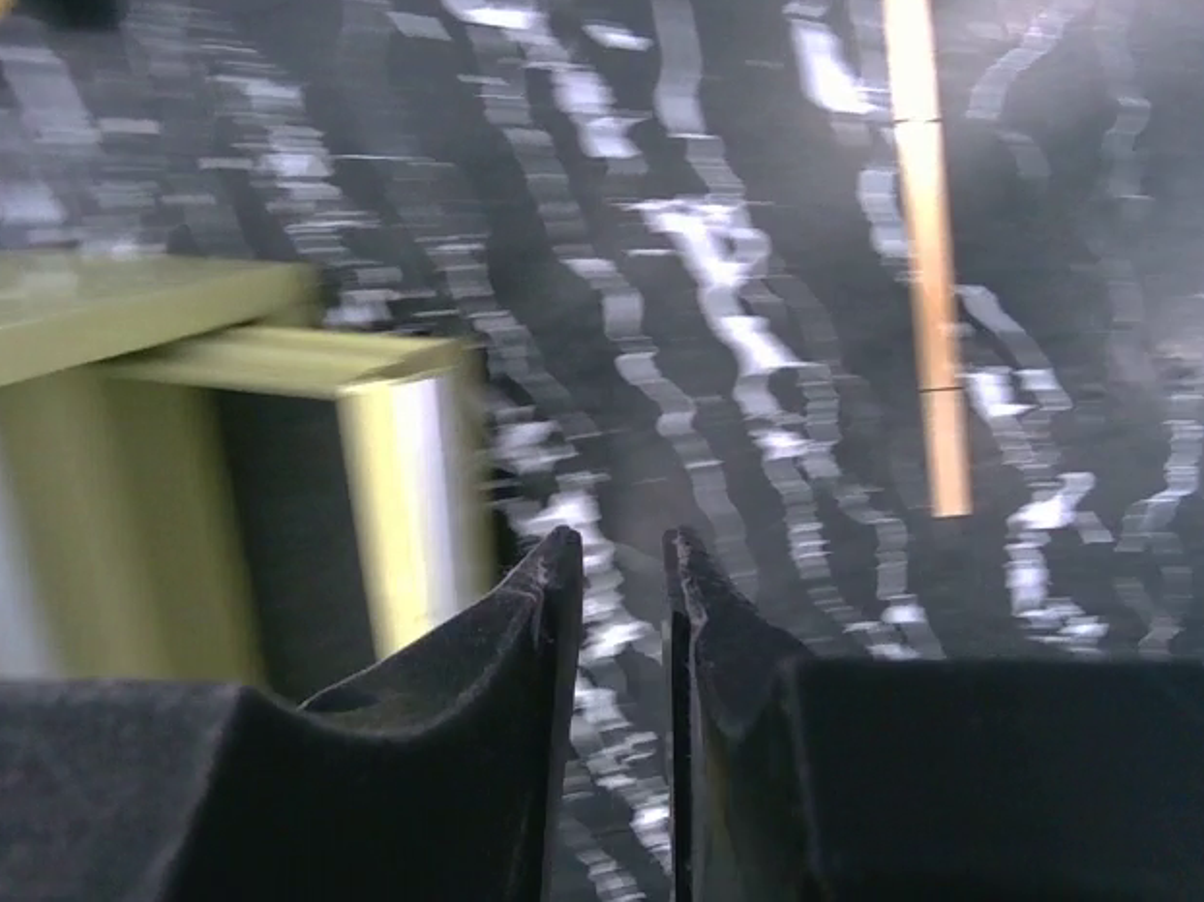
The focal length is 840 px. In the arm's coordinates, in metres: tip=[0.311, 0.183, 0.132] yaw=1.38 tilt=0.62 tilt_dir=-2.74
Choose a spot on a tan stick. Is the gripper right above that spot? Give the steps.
Tan stick: pixel (924, 264)
Spot straight below the gripper: (782, 363)
Offset right in the picture ≈ 0.038 m
Offset up in the picture ≈ 0.033 m
Picture right, in the arm's axes = (cos(yaw), sin(yaw)) = (cos(1.38), sin(1.38)) = (0.190, 0.982)
Picture up, in the arm's axes = (-sin(yaw), cos(yaw)) = (-0.982, 0.190)
Move = offset right × picture right + offset up × picture up = 0.038 × (0.190, 0.982) + 0.033 × (-0.982, 0.190) = (-0.025, 0.044) m
Target = tip + move = (0.311, 0.183) + (-0.025, 0.044) = (0.286, 0.227) m
Length of the move = √((-0.025)² + 0.044²) = 0.051 m
Lined up (within 0.02 m)? 0.051 ≥ 0.02, so no
